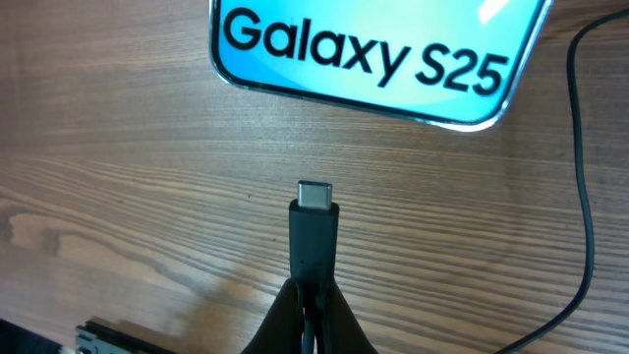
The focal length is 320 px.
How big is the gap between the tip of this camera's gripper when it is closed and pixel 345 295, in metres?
0.230

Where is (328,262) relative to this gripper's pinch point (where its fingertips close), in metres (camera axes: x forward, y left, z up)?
(-0.008, -0.005, 0.011)

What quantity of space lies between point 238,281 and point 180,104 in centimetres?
21.2

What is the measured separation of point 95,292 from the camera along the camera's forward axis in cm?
45.0

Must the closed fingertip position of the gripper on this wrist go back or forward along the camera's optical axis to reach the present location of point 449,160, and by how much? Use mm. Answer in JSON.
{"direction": "forward", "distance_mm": 170}

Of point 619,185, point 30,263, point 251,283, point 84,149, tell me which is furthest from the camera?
point 30,263

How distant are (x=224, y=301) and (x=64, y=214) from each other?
294 millimetres

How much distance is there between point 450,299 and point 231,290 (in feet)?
0.749

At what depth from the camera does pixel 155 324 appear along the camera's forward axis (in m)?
0.409

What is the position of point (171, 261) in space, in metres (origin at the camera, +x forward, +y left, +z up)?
(0.390, 0.172, -0.105)

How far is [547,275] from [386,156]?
0.155 meters

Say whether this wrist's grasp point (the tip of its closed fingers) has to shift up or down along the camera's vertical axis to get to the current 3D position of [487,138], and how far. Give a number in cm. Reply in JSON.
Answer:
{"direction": "up", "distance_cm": 6.5}

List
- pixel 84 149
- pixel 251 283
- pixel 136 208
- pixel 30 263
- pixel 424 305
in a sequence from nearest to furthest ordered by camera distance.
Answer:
pixel 424 305, pixel 251 283, pixel 136 208, pixel 84 149, pixel 30 263

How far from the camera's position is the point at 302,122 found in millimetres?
312

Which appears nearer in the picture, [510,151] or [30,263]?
[510,151]

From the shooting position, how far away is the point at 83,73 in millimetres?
427

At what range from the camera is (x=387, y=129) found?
28.2 centimetres

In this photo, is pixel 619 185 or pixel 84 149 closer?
pixel 619 185

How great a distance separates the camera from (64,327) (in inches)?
19.09

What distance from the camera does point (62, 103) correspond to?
447 mm

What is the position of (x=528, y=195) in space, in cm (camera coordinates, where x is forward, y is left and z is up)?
(24.5, -16.8, -1.5)

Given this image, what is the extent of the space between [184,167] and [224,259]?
11.6cm

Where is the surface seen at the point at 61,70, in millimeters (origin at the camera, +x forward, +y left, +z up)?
(443, 351, 148)

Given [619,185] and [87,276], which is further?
[87,276]

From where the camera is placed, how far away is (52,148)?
463mm

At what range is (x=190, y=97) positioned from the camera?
1.185 feet

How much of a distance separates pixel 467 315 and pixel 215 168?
283 mm
